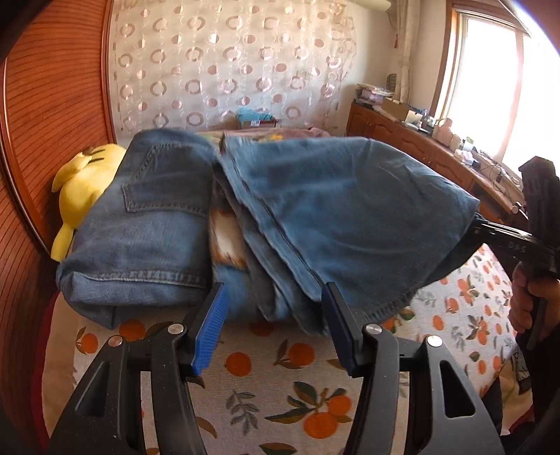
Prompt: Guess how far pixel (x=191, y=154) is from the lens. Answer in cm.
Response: Its depth is about 25 cm.

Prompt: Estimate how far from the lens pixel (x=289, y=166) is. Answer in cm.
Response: Close to 19 cm.

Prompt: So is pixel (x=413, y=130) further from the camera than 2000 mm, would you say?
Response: No

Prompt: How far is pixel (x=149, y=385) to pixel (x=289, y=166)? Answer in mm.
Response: 221 mm

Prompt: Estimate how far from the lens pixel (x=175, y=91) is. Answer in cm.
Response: It's roughly 140 cm from the lens.

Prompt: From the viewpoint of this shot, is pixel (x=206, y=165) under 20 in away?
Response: Yes

